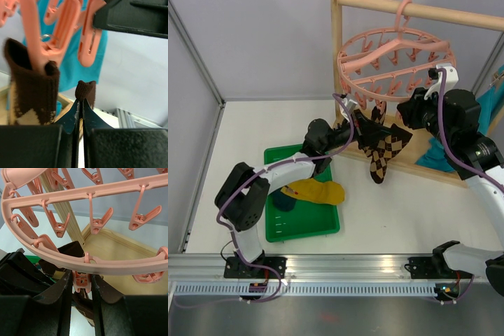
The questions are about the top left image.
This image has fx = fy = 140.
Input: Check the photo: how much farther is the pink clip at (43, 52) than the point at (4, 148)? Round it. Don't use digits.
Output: five centimetres
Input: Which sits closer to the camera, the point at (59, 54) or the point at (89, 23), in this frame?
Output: the point at (59, 54)
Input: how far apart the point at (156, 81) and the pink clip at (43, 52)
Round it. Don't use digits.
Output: sixty-seven centimetres
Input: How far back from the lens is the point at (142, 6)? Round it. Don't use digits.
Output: eleven centimetres
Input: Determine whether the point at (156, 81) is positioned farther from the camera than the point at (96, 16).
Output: yes
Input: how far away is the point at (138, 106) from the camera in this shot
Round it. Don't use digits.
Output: seventy-three centimetres
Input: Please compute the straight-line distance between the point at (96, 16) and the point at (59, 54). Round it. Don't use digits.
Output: five centimetres
